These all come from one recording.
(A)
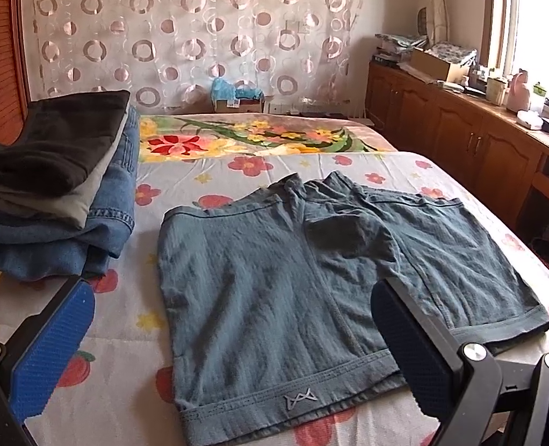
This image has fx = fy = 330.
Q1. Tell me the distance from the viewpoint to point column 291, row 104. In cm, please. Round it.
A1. 218 centimeters

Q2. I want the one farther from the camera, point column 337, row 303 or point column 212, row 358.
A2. point column 337, row 303

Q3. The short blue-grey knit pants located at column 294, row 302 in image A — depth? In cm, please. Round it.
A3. 30 centimeters

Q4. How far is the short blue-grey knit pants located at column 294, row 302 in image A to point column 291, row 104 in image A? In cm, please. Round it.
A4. 208 centimeters

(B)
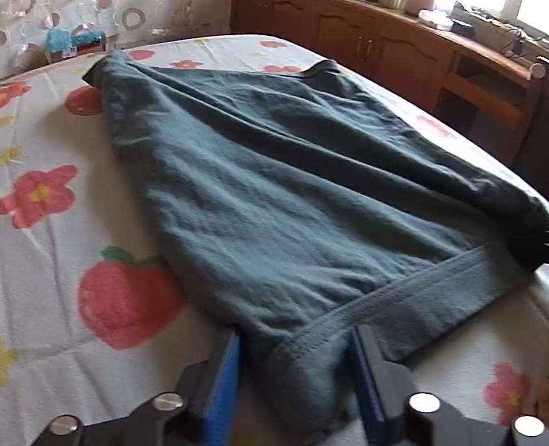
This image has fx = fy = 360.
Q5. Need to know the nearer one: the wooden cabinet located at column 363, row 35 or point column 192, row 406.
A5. point column 192, row 406

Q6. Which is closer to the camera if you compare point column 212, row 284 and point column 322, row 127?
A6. point column 212, row 284

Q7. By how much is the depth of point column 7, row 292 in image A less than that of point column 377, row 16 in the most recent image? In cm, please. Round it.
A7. 98 centimeters

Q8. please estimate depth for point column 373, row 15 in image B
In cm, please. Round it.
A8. 125 centimeters

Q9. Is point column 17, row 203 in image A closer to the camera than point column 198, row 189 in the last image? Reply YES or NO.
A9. NO

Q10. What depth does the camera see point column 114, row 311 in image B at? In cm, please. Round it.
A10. 13 centimeters

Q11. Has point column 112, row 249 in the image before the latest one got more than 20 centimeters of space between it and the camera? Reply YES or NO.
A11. YES

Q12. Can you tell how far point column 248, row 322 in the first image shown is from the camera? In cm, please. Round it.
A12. 27 centimeters

